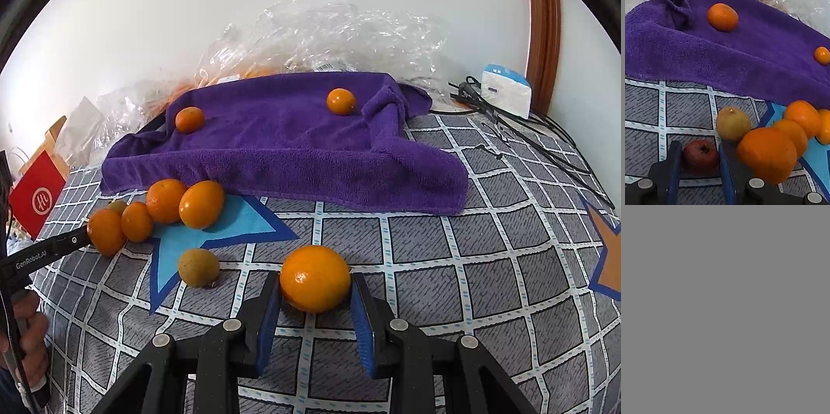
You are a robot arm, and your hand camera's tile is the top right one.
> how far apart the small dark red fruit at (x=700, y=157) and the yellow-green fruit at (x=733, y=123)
Somewhere around 35 mm.
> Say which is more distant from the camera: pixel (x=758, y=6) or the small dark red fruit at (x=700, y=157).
That's pixel (x=758, y=6).
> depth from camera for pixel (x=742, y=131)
I'd estimate 135 mm.
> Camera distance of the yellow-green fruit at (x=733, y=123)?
That's 133 mm.
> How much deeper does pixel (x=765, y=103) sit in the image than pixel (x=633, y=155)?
84 mm farther.
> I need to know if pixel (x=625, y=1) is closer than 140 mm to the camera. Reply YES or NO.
NO
